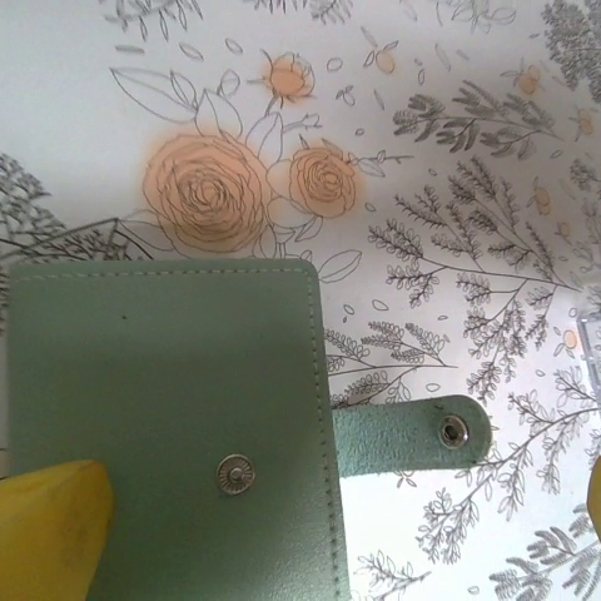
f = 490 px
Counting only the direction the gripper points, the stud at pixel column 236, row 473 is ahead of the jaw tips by 1.7 cm.
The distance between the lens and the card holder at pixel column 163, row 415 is 11.3 cm.
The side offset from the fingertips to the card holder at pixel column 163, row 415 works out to 4.3 cm left.
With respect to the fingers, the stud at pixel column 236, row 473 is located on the left.
